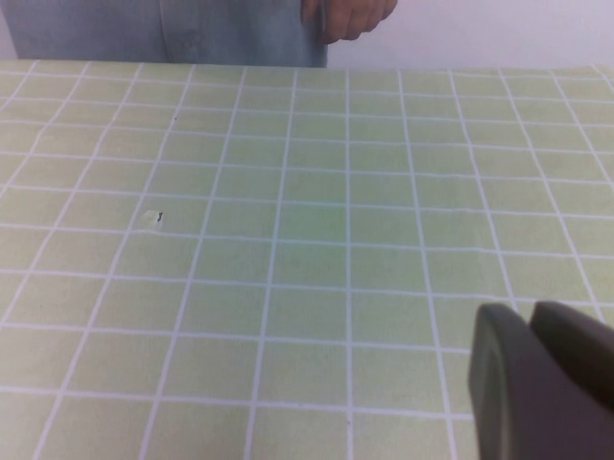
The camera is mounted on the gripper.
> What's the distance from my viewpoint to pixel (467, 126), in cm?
59.5
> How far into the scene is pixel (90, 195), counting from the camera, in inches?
18.7
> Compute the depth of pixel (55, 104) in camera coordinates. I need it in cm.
58.7
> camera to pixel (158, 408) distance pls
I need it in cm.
32.8
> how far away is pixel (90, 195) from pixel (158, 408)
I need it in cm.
21.7
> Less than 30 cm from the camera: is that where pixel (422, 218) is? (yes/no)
no
